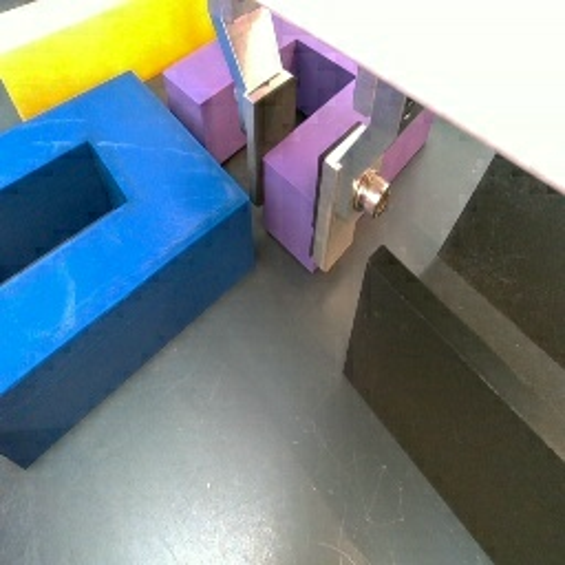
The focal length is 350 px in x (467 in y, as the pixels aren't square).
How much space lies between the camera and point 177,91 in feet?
0.612

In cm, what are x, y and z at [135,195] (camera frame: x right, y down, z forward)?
(-5.4, -2.6, 13.2)

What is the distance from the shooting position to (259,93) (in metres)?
0.142

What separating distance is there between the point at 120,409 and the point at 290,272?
7.8cm

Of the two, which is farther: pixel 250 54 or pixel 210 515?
pixel 250 54

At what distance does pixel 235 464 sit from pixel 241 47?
0.381 ft

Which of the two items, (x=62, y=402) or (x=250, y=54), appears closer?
(x=62, y=402)

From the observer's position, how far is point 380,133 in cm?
11.0

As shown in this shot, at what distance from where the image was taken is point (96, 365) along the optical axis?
11.5cm

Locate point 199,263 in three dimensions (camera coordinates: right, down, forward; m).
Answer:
(-0.028, -0.006, 0.128)

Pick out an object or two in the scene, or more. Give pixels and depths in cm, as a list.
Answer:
- blue block [98, 243]: 12.0 cm

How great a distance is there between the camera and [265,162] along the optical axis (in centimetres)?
15.4

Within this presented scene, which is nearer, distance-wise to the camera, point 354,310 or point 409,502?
point 409,502

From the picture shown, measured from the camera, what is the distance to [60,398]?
11.1cm

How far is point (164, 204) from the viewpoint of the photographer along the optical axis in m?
0.129

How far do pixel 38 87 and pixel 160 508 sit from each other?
0.185m

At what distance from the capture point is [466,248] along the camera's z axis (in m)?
0.139

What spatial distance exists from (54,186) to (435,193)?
0.588 feet
